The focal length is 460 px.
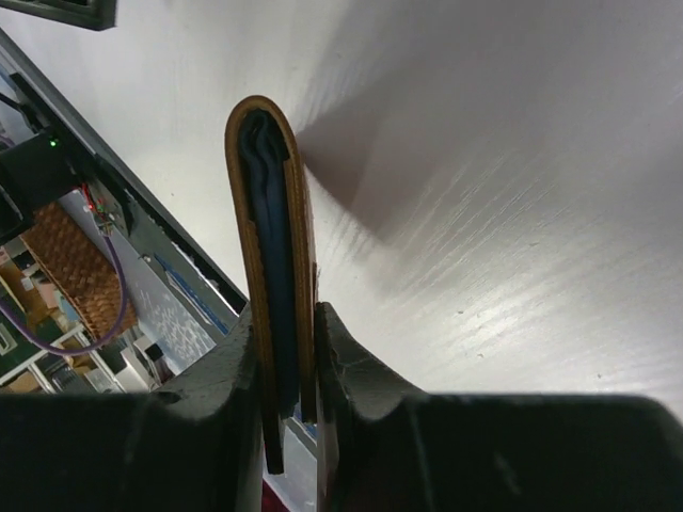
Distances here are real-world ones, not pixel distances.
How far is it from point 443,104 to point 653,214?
58 millimetres

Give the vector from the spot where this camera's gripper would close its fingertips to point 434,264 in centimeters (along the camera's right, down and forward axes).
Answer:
(5.0, -1.4, 2.4)

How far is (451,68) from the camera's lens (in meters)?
0.124

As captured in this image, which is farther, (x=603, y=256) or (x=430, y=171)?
(x=430, y=171)

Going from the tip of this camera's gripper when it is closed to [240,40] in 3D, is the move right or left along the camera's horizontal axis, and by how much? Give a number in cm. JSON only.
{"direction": "left", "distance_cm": 2.2}

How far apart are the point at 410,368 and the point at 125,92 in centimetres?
24.0

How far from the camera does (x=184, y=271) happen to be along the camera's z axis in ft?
1.338

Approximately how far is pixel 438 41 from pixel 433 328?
11.5 cm

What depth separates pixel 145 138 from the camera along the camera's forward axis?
300 mm

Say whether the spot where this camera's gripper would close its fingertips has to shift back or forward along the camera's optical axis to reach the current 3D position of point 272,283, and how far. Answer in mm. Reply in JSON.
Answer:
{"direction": "back", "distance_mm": 52}

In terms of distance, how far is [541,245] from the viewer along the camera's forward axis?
0.450 feet

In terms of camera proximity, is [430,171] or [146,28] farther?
[146,28]

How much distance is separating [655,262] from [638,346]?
1.14 inches

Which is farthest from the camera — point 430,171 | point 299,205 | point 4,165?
point 4,165

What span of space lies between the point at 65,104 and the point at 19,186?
8.8 cm

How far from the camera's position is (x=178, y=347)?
64.4 centimetres

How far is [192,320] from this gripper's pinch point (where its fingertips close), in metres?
0.366

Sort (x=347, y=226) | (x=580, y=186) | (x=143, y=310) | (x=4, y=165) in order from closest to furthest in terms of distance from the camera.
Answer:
(x=580, y=186), (x=347, y=226), (x=4, y=165), (x=143, y=310)

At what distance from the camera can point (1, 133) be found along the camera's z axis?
2.076ft

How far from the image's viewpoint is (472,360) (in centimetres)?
19.1

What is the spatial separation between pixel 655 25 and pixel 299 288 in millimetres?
84

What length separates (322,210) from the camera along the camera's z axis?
0.670 ft

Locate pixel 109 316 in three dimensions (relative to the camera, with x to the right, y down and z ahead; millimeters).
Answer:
(-338, 88, 640)

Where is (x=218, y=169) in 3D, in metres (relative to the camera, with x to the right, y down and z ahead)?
(-0.069, -0.048, 0.252)

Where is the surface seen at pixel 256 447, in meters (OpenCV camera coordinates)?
(-0.020, 0.044, 0.105)

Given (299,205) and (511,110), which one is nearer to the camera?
(299,205)

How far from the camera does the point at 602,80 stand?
0.337 feet
